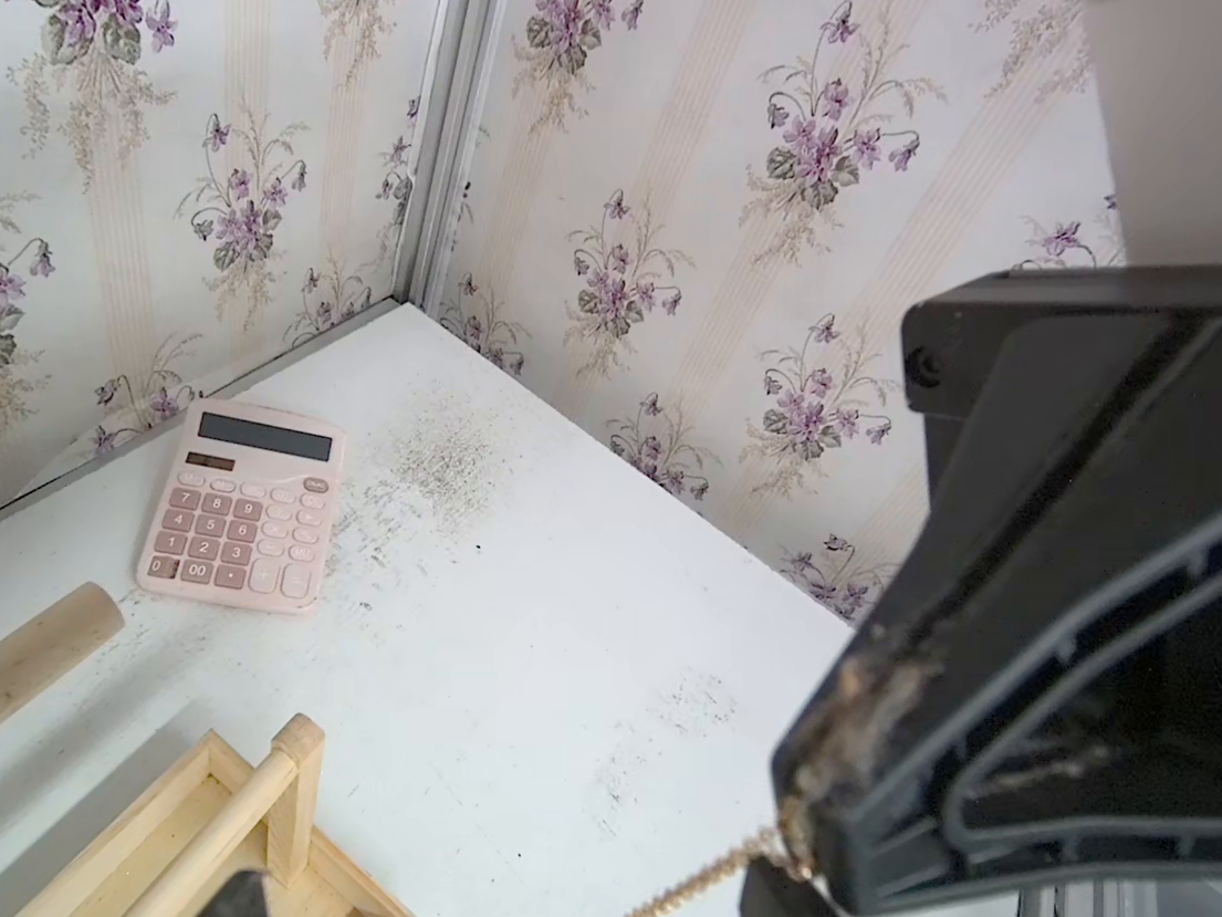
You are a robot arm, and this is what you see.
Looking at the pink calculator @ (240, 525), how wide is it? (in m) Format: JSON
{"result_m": 0.121}
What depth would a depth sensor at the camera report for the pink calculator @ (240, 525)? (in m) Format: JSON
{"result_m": 0.529}
